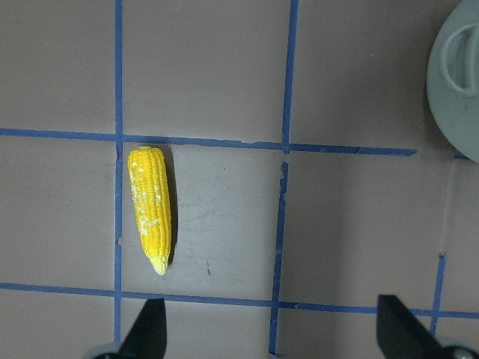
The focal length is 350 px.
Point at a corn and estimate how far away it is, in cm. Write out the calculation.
Pixel: (147, 170)
Edge pixels: (143, 147), (161, 274)
Span in the image = sqrt((161 - 143)**2 + (274 - 147)**2) = 128 px
Real span ~ 18.0 cm
Distance = focal length * real span / span in the image = 350 * 18.0 / 128 = 49.2 cm
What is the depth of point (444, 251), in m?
0.504
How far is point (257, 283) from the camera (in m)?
0.519
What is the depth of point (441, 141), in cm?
48.1
